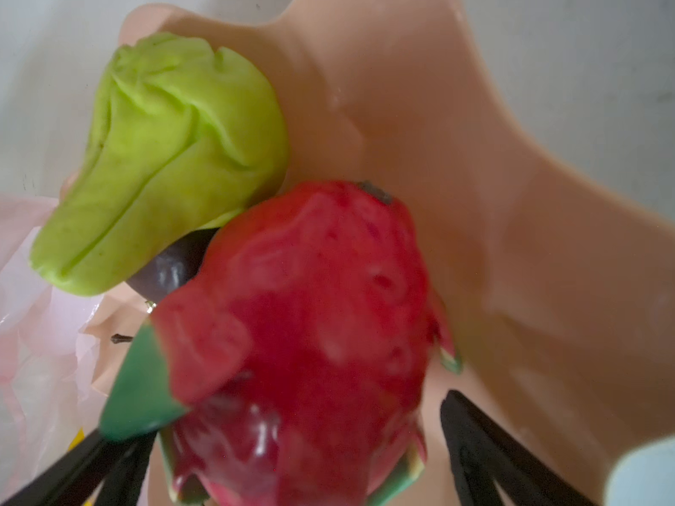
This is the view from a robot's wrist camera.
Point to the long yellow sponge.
no long yellow sponge visible
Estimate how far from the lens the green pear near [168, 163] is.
8.8 centimetres
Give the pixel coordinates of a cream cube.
no cream cube in this image
